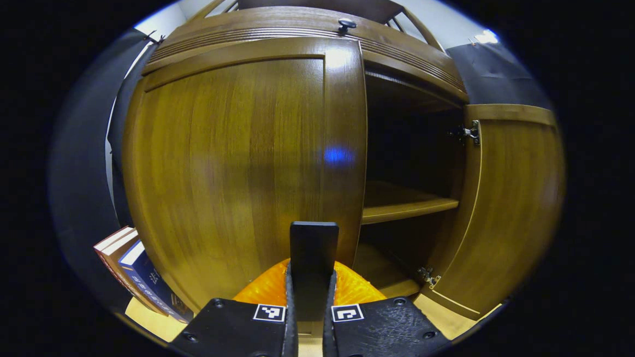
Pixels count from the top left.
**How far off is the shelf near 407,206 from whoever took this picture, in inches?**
9.1 inches

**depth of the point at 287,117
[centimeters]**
12.9 centimeters

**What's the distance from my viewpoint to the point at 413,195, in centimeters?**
29.6 centimeters

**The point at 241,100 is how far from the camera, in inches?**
4.8 inches

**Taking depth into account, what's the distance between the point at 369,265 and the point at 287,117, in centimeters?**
51.4 centimeters

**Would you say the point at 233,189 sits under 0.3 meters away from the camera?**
yes

